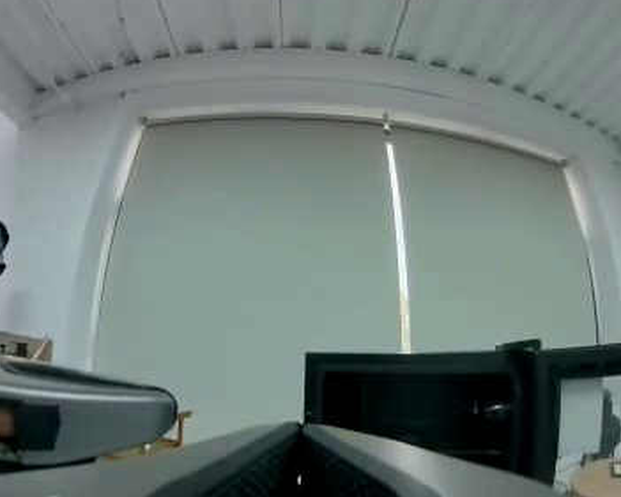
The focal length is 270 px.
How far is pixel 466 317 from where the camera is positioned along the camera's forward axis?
4.563ft

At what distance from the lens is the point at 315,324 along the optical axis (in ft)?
4.38

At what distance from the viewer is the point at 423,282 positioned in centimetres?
144.6

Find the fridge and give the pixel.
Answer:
[430, 402]

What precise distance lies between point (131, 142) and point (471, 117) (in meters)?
2.40

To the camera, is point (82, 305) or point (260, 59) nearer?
point (82, 305)

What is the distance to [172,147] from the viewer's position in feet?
5.54

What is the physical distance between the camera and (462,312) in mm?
1400

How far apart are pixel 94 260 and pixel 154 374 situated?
75.9 centimetres

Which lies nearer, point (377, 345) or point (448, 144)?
point (377, 345)

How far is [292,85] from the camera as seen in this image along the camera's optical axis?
1.69 meters

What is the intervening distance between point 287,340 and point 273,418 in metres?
0.41

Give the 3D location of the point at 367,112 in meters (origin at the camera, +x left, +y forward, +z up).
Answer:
(-0.390, 1.792, 0.951)

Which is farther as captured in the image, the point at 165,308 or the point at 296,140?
the point at 296,140

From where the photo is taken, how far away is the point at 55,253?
117.5cm

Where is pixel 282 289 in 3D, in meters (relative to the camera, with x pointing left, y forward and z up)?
(0.149, 1.389, -0.213)

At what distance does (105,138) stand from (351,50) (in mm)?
1715

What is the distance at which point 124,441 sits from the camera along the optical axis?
0.09 meters
